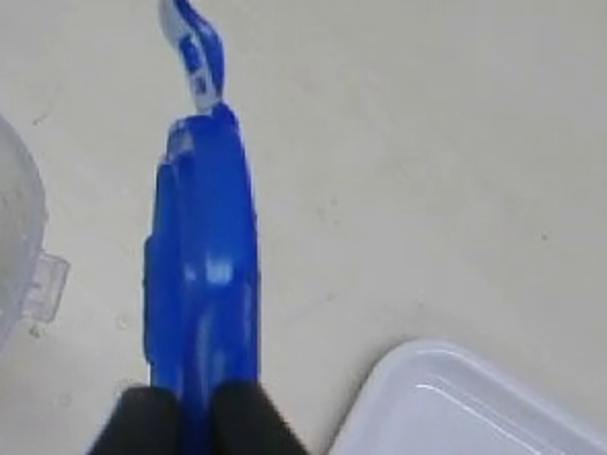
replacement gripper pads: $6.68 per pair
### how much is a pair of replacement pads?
$6.68

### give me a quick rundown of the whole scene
Dark gripper fingers at the bottom edge hold a long, shiny blue object with a narrow, twisted-looking tip. Part of a round translucent item with a small tab shows on the left, and the corner of a white tray-like item is at the lower right. They're over a pale, off-white surface with a few small specks.

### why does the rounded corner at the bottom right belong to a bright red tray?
it isn't red, it's whitish

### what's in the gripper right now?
a long, shiny blue object

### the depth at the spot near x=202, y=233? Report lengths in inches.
about 4.9 in

